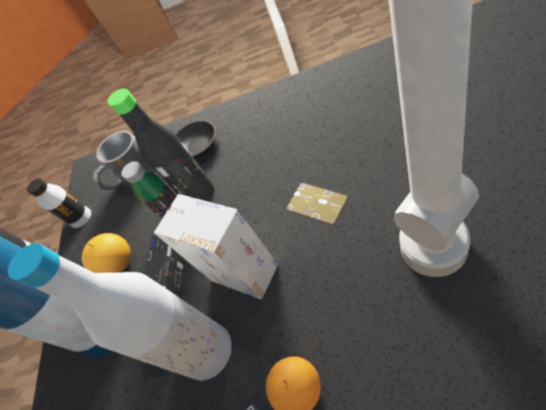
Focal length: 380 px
**Question:** Between the card at pixel (317, 202) and the bottle at pixel (149, 189), what's the distance? Give it in millimeters.
**Answer:** 262

**Question:** Estimate the real-world distance between the surface at (118, 362) and the bowl at pixel (197, 137). Give it in millimeters.
**Answer:** 431

**Question:** What's the depth to the card at pixel (317, 202)? Give it in millimeters.
**Answer:** 611

**Question:** Roughly how much farther back than the bottle at pixel (149, 189) is the surface at (193, 76)? Give it in millimeters.
**Answer:** 1745

**Question:** Distance from camera to the surface at (19, 287): does it exceed 200 mm? Write 1 for yes and 0 for no.
**Answer:** 1

**Question:** Depth to the surface at (315, 399), please. Give it in millimeters.
**Answer:** 429

**Question:** what depth is the bowl at pixel (197, 137) at
Give it in millimeters.
**Answer:** 787

**Question:** How far from the surface at (162, 250) is the surface at (204, 186)? Give it in millimeters.
**Answer:** 129

